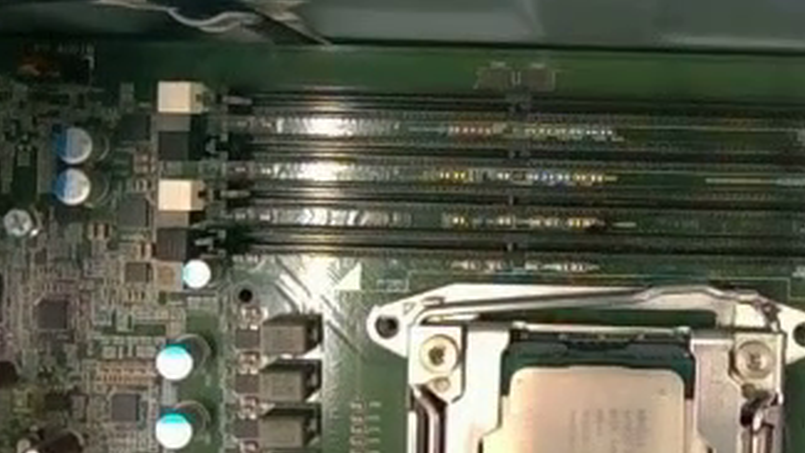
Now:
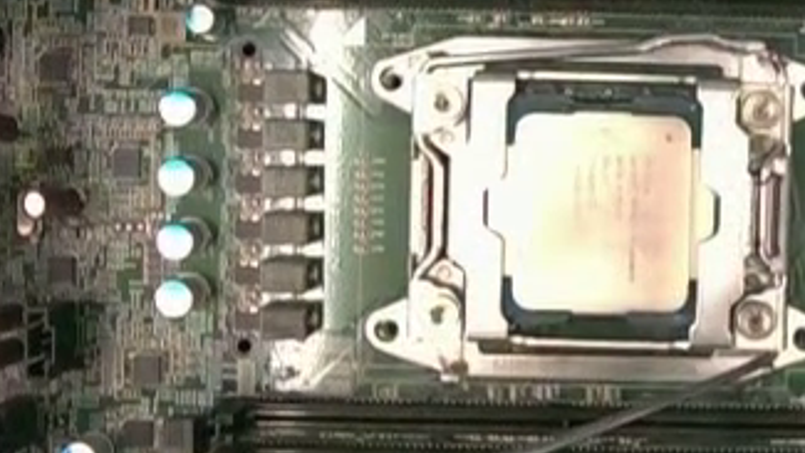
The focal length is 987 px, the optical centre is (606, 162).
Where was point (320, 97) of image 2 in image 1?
[317, 342]
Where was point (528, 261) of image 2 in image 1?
out of view
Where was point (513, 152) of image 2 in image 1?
[508, 402]
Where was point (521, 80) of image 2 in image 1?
[515, 330]
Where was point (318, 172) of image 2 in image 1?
[314, 416]
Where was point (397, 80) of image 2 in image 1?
[393, 326]
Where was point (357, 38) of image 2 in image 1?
[353, 283]
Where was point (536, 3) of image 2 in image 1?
[530, 248]
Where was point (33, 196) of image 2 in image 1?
out of view
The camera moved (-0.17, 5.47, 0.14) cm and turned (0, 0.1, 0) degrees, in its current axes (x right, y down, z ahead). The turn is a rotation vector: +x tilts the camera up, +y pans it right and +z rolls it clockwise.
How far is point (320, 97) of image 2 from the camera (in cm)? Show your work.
Match in image 1: (317, 342)
Lens distortion: small
Corrected for the turn = (317, 342) rotated by (0, -0.1, 0) degrees = (315, 342)
Disparity in y = 342 - 97 = 245 px
Pixels from centre = 342 - 162 = 180 px
Depth = (focal length * move down - pixels from centre * move ahead) / disparity = (987 * 5.47 - 180 * 0.14) / 245 = (5398.89 - 25.2) / 245 = 5373.69 / 245 = 21.9 cm
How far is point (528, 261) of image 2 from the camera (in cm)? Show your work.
Match in image 1: out of view, so can't triangulate
Depth by eye: about 21.3 cm
